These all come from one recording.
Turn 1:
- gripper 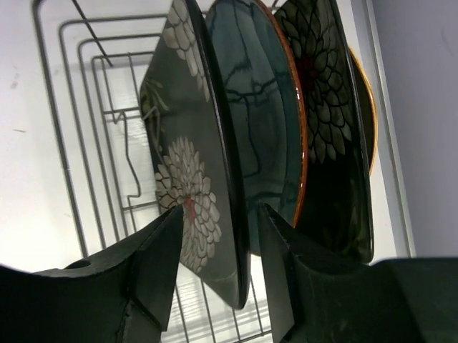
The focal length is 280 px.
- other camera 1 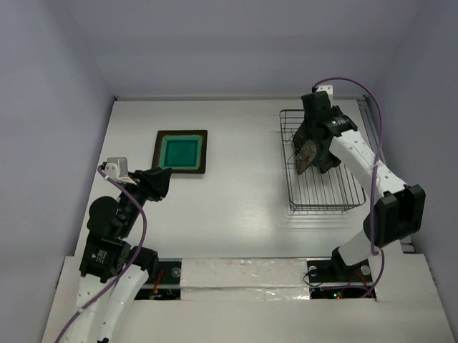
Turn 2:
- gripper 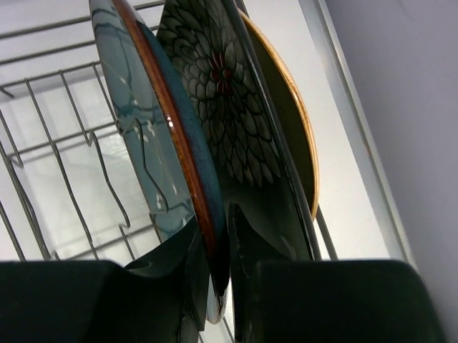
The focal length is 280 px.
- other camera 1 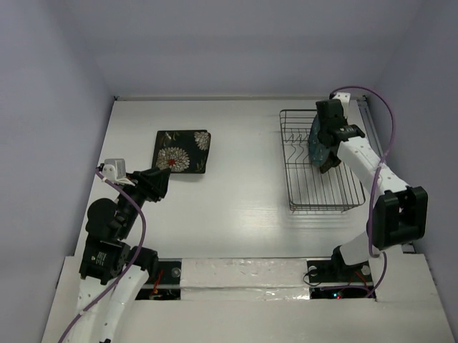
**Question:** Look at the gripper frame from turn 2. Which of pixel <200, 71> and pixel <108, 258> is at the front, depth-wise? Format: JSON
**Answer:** {"value": "pixel <200, 71>"}

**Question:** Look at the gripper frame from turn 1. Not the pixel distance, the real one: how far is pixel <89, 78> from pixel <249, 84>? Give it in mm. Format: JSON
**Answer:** {"value_mm": 221}

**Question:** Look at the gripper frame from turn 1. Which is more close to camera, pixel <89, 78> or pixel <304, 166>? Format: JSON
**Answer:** {"value": "pixel <304, 166>"}

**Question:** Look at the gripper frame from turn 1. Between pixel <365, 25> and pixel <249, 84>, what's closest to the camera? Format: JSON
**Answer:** {"value": "pixel <249, 84>"}

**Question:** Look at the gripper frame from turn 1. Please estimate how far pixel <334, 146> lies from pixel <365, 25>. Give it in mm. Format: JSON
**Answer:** {"value_mm": 316}

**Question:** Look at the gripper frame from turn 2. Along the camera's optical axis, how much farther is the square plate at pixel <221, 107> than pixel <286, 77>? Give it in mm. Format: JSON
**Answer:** {"value_mm": 55}

